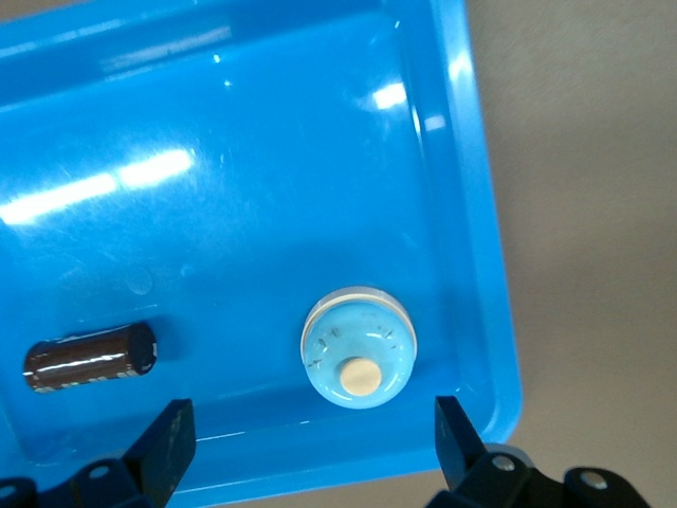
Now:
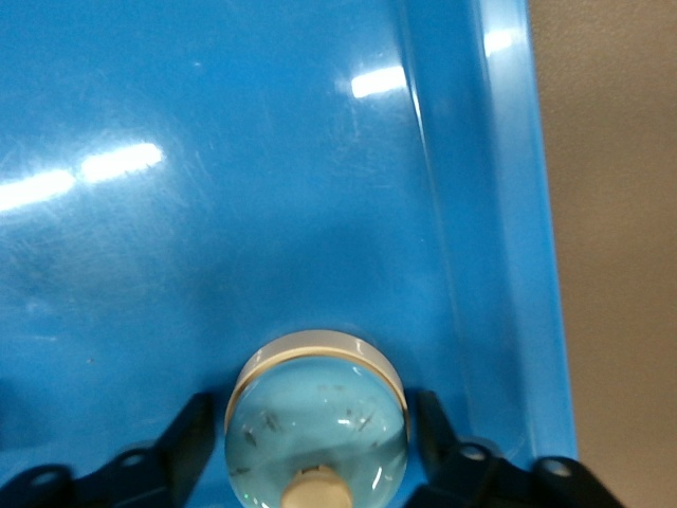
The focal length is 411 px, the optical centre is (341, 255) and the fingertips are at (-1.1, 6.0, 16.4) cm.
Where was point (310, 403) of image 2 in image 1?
[357, 322]
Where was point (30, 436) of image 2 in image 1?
[177, 351]
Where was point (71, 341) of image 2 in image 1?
[206, 291]
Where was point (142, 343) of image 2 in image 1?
[248, 293]
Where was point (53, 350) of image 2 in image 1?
[195, 297]
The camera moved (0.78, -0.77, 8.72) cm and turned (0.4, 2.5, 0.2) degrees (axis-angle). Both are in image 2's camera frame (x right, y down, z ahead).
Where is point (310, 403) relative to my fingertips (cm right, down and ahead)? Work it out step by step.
Same point in image 1: (357, 322)
Lens distortion: small
With the camera's turn undone = (357, 322) rotated by (-0.4, -2.5, -0.2) degrees = (339, 325)
Shift in y = 325 - 403 = -78 px
Pixels from centre = 325 - 255 = 70 px
Depth = (focal length * move down - pixels from centre * move ahead) / shift = (411 * (-0.77) - 70 * 8.72) / (-78) = (-316.47 - 610.4) / (-78) = -926.87 / (-78) = 11.9 cm
Right of the camera = (x - centre x) * depth / focal length = (310 - 341) * 11.9 / 411 = -0.9 cm
Down from the camera = (y - centre y) * depth / focal length = (403 - 255) * 11.9 / 411 = 4.3 cm
From the fingertips = (right, down, depth) - fingertips = (-0.9, 4.3, 11.9) - (-1.1, 6.0, 16.4) = (0.2, -1.7, -4.5) cm
Is that point where the fingertips would close? no
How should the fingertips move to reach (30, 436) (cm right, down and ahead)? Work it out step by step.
Same point in image 1: (177, 351)
Lens distortion: small
With the camera's turn undone = (177, 351) rotated by (-0.4, -2.5, -0.2) degrees = (156, 356)
Shift in x = 156 - 30 = 126 px
Pixels from centre = 156 - 341 = -185 px
Depth = (focal length * move right - pixels from centre * move ahead) / shift = (411 * 0.78 - (-185) * 8.72) / 126 = (320.58 - (-1613.2)) / 126 = 1933.78 / 126 = 15.3 cm
Right of the camera = (x - centre x) * depth / focal length = (30 - 341) * 15.3 / 411 = -11.6 cm
Down from the camera = (y - centre y) * depth / focal length = (436 - 255) * 15.3 / 411 = 6.7 cm
From the fingertips = (right, down, depth) - fingertips = (-11.6, 6.7, 15.3) - (-1.1, 6.0, 16.4) = (-10.5, 0.7, -1.1) cm
Is that point where the fingertips would close? no
